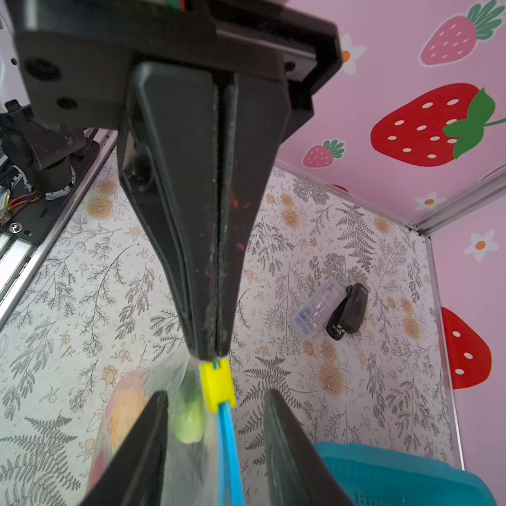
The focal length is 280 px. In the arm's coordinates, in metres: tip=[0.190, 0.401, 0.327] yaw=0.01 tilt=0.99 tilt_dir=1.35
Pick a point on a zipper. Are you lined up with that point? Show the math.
Zipper: pixel (226, 447)
Where the gripper would land, going straight down: (212, 408)
Error right in the image ≈ 0.003 m
Error up in the image ≈ -0.010 m
Image right, in the arm's axes = (cos(yaw), sin(yaw)) = (cos(0.01), sin(0.01)) = (1.000, 0.010)
Image up, in the arm's axes = (-sin(yaw), cos(yaw)) = (-0.010, 1.000)
Move = error right × image right + error up × image up = 0.003 × (1.000, 0.010) + (-0.010) × (-0.010, 1.000) = (0.003, -0.010) m
New position = tip + move = (0.190, 0.401) + (0.003, -0.010) = (0.193, 0.391) m
Distance to move = √(0.003² + (-0.010)²) = 0.010 m
Lined up (within 0.02 m)? 0.010 < 0.02, so yes
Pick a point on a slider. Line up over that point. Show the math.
Slider: pixel (215, 385)
Where the gripper would land, going straight down: (212, 408)
Error right in the image ≈ -0.002 m
Error up in the image ≈ 0.005 m
Image right, in the arm's axes = (cos(yaw), sin(yaw)) = (cos(0.01), sin(0.01)) = (1.000, 0.010)
Image up, in the arm's axes = (-sin(yaw), cos(yaw)) = (-0.010, 1.000)
Move = error right × image right + error up × image up = -0.002 × (1.000, 0.010) + 0.005 × (-0.010, 1.000) = (-0.002, 0.005) m
New position = tip + move = (0.190, 0.401) + (-0.002, 0.005) = (0.188, 0.406) m
Distance to move = √((-0.002)² + 0.005²) = 0.005 m
Lined up before the move (within 0.02 m)? 0.005 < 0.02, so yes
